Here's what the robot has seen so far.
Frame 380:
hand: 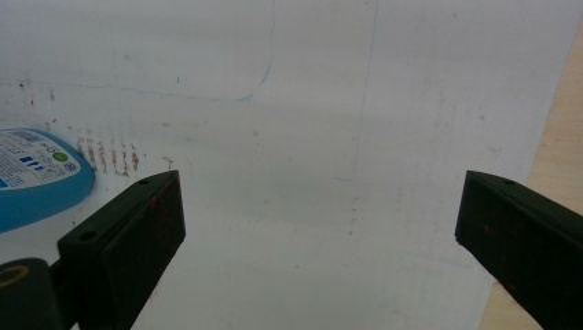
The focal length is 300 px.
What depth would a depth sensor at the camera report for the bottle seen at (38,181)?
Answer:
23.3 centimetres
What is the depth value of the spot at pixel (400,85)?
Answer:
21.2 centimetres
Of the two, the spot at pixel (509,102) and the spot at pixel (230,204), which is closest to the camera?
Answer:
the spot at pixel (509,102)
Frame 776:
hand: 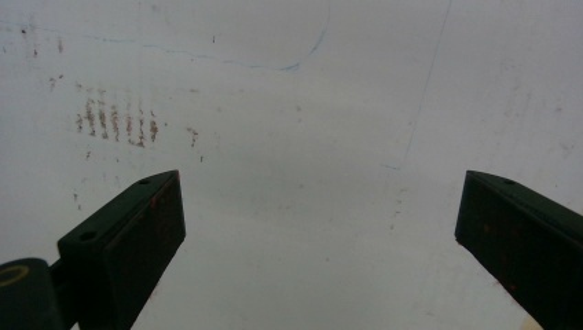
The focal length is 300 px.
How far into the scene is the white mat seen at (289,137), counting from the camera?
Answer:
22.1 centimetres
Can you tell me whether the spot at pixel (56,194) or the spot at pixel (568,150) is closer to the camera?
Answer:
the spot at pixel (568,150)
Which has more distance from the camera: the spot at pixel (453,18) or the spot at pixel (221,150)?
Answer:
the spot at pixel (221,150)
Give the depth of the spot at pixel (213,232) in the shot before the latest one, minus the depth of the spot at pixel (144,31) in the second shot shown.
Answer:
5.3 centimetres
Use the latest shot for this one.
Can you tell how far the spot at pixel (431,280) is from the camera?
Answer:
23.3 centimetres
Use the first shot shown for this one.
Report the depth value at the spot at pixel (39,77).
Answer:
26.8 centimetres
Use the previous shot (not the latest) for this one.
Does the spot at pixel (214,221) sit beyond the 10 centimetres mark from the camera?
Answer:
yes
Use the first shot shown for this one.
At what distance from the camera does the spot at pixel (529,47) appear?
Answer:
19.2 centimetres
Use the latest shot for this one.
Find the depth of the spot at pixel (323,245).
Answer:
24.0 centimetres
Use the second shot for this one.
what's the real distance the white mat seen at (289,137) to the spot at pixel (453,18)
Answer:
12.9 centimetres
